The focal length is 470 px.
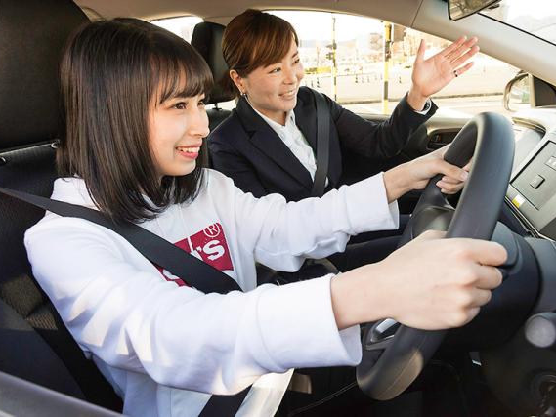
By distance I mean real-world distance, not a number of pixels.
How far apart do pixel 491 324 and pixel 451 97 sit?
22.3 ft

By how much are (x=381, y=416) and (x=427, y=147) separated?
1349 mm

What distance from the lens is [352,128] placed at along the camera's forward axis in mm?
1883

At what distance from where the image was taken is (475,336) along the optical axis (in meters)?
0.84

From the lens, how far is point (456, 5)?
4.70 feet

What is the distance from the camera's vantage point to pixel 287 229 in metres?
1.12

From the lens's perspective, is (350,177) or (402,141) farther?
(350,177)

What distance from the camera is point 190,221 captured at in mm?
1004

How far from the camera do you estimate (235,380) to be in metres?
0.58

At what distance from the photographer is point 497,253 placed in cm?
51

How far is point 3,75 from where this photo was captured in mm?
836

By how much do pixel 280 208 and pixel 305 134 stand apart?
0.67m

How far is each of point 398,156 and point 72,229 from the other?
162cm

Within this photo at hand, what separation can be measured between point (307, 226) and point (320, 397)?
39 cm

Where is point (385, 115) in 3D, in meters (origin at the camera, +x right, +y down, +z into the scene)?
(0.55, -0.47, 2.40)

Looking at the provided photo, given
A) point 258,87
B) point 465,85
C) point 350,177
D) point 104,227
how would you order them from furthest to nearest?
point 465,85, point 350,177, point 258,87, point 104,227

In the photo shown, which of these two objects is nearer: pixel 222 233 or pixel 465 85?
pixel 222 233

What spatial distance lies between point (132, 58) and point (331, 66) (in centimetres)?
328

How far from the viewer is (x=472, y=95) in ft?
22.0

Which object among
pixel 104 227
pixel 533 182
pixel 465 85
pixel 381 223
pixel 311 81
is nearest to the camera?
pixel 104 227

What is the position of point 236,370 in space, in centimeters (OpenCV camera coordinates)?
(-5, 20, 58)

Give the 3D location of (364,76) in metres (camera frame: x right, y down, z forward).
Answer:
(1.11, -1.68, 5.97)

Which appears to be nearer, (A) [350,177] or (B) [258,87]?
(B) [258,87]
